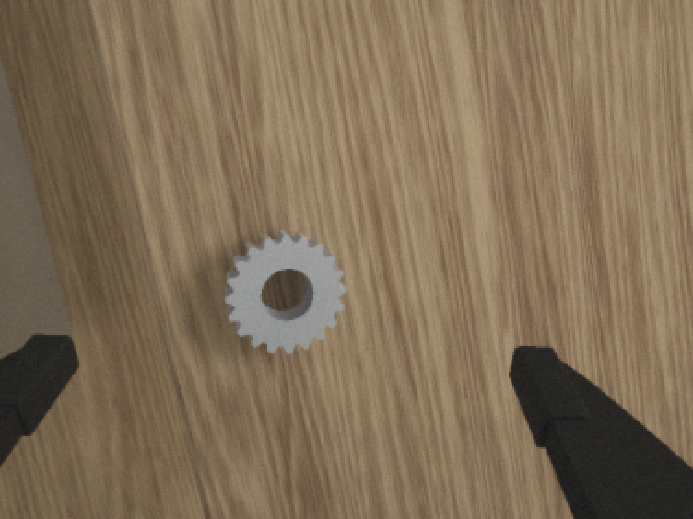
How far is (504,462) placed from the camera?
0.173 metres

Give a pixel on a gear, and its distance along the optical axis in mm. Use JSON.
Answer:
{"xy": [295, 317], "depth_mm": 134}

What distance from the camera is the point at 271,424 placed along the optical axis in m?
0.147

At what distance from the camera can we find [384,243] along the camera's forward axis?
0.480 ft

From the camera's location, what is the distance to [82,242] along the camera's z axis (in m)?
0.803

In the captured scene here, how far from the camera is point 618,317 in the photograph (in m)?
0.176

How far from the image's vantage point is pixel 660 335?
183mm

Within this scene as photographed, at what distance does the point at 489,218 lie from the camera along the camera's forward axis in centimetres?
15.5
